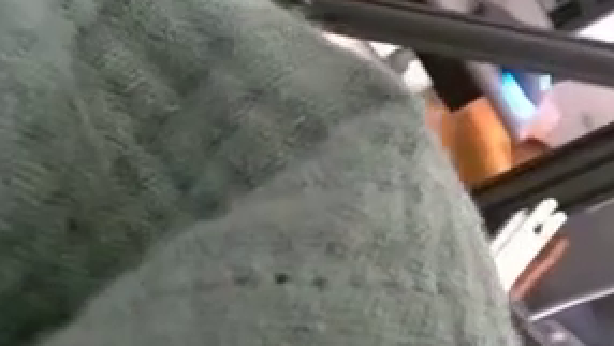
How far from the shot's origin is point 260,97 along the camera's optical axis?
78 mm

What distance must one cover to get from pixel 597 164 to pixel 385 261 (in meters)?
0.397

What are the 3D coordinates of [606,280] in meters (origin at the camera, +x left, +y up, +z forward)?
(-0.520, -0.187, 1.200)

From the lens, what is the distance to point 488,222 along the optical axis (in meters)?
0.461

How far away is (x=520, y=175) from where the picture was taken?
0.451m

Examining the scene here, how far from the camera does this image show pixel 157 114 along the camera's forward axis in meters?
0.080

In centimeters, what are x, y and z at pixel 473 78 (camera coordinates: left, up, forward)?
(-16.3, 9.3, 68.3)

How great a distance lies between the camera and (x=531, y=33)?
39.8 centimetres

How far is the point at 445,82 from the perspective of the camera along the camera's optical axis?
69.9cm

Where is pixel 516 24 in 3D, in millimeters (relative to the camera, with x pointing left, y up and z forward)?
(-121, 85, 401)

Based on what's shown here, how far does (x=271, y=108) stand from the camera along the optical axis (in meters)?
0.078

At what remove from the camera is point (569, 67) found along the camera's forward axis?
1.308ft

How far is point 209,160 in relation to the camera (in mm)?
78
